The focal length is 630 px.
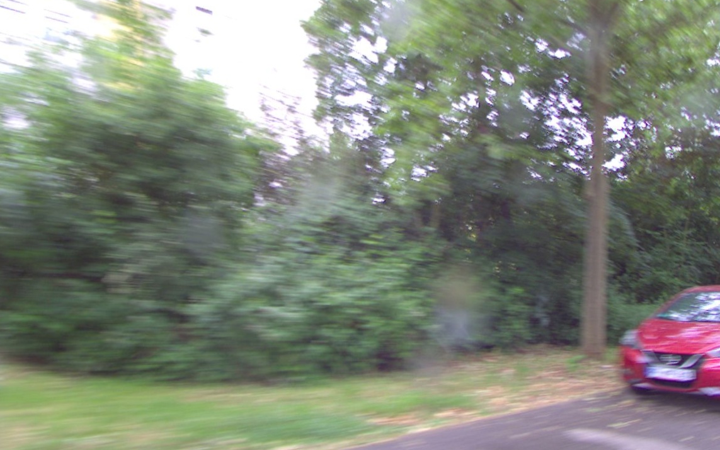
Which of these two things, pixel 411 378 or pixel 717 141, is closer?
pixel 411 378

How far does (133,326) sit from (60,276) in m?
1.94

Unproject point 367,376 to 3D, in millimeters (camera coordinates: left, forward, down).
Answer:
(-122, 9815, 2323)

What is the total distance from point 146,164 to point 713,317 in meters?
8.51

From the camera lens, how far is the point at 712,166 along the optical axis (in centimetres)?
2305

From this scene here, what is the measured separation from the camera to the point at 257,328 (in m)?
8.78

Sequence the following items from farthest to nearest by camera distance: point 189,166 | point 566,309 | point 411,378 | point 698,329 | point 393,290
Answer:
point 566,309
point 393,290
point 189,166
point 411,378
point 698,329

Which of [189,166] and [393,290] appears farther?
[393,290]

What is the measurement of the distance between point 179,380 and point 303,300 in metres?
2.16

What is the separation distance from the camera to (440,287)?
12.4m

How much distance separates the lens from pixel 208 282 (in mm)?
10064

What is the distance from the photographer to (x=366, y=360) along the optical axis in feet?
32.9

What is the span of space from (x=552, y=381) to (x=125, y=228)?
724 centimetres

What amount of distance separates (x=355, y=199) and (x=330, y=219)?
1.51 m

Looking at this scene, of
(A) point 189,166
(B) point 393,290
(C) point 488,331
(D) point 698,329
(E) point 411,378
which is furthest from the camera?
(C) point 488,331

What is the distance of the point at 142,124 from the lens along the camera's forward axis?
10229 mm

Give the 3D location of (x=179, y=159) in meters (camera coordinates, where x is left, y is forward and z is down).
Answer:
(3.11, 11.01, -1.08)

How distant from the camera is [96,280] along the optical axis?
9992 mm

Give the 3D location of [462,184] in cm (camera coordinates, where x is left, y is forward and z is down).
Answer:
(-255, 1563, -95)

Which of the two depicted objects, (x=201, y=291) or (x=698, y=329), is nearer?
(x=698, y=329)

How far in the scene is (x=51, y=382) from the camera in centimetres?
834

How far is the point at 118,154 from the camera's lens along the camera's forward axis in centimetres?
1044

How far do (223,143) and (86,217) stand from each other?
292cm
